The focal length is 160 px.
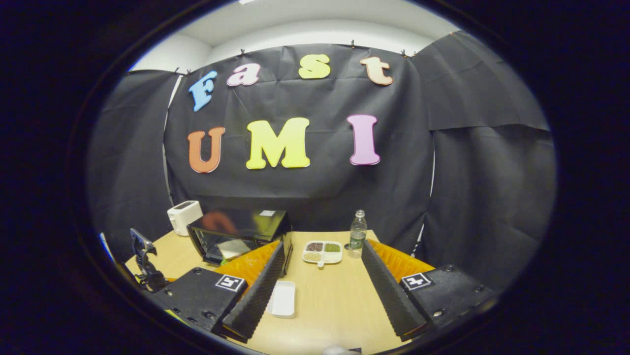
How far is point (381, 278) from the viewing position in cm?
8.5

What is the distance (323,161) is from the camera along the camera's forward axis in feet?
2.501

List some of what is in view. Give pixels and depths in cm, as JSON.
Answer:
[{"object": "oven", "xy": [240, 234], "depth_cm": 39.7}]

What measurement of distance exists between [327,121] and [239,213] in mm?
625

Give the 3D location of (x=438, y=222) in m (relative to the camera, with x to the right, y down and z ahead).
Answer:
(0.659, 0.255, 0.640)

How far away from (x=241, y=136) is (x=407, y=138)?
0.886 metres

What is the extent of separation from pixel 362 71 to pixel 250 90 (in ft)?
2.197

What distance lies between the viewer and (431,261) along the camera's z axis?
2.033 ft

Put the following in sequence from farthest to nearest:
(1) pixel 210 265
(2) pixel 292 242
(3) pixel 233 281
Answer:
1. (2) pixel 292 242
2. (1) pixel 210 265
3. (3) pixel 233 281

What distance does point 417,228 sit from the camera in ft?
2.530

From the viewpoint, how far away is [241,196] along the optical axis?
0.790 m

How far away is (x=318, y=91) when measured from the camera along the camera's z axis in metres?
0.723

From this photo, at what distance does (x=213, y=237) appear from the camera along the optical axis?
0.517 m

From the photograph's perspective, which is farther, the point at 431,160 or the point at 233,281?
the point at 431,160

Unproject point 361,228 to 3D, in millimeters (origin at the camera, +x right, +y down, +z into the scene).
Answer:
(153, 187, 512)

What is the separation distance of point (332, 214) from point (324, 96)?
2.321 ft

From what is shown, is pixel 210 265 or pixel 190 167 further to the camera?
pixel 190 167

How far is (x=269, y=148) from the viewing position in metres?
0.771
